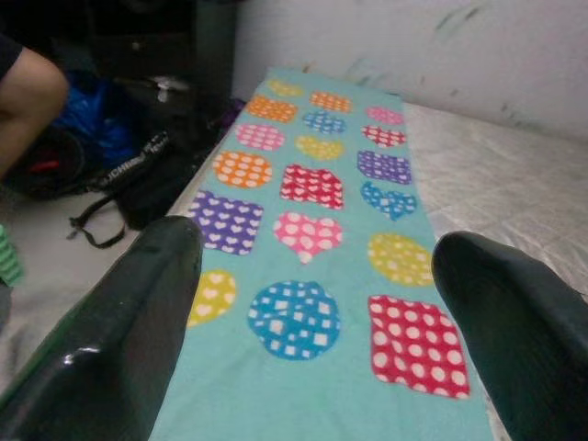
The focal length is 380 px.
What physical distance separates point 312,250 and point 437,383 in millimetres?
275

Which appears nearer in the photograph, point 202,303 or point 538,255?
point 202,303

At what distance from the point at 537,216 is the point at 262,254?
688mm

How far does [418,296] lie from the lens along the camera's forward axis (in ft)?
1.979

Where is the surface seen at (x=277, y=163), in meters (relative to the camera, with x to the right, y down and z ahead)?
(-0.043, -0.129, 0.843)

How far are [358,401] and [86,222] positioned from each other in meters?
1.063

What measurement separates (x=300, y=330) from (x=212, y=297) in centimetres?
13.3

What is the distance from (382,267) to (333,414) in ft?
0.904

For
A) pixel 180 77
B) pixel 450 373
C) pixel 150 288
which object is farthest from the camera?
pixel 180 77

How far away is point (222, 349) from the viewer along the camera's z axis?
46.6 cm

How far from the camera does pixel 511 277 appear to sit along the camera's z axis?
2.88 inches

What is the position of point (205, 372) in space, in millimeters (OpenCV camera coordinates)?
(-107, 180, 439)

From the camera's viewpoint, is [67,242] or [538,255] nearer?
[538,255]

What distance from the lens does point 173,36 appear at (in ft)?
3.241

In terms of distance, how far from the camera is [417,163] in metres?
0.985

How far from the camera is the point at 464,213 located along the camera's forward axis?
2.731 feet

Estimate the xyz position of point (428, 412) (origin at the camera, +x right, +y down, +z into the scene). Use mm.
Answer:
(163, 236, 453)

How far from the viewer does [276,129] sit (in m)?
0.973

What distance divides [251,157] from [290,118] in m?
0.256

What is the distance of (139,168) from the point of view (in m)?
1.194

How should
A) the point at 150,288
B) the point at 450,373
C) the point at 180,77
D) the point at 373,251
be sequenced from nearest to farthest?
1. the point at 150,288
2. the point at 450,373
3. the point at 373,251
4. the point at 180,77

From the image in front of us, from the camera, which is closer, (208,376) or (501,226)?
(208,376)

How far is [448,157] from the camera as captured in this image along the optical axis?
41.48 inches
